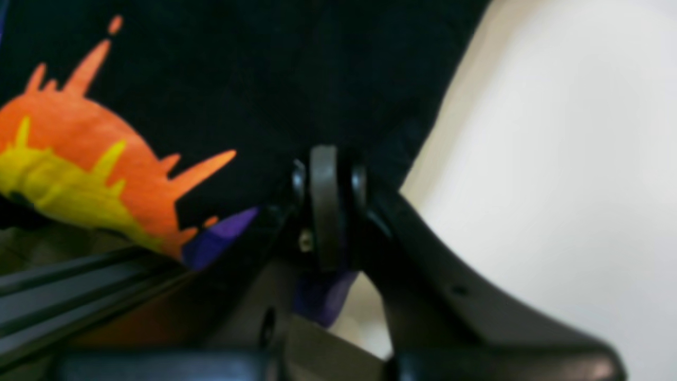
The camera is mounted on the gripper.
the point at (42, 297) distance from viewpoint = 203 millimeters
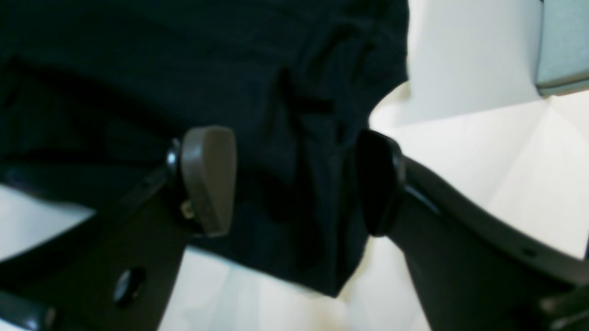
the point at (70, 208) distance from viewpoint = 173 millimeters
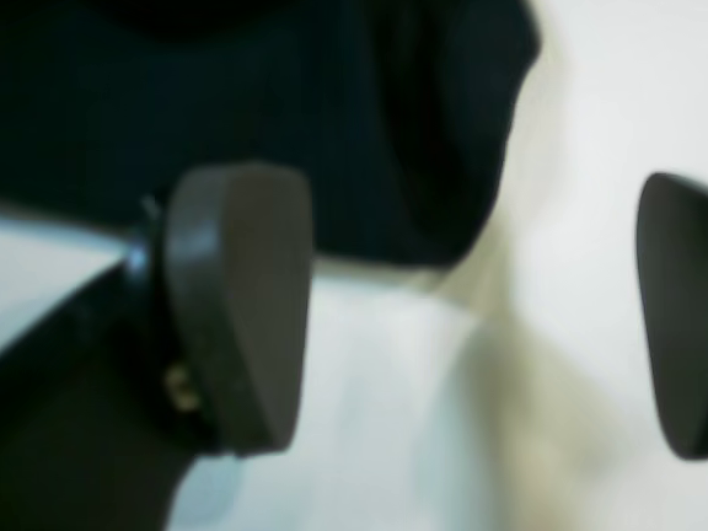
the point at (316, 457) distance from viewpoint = 168 millimeters
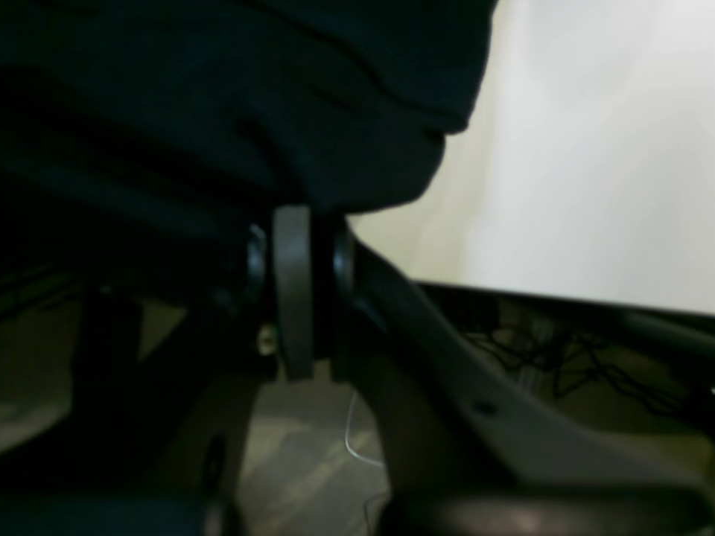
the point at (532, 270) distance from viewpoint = 209 millimeters
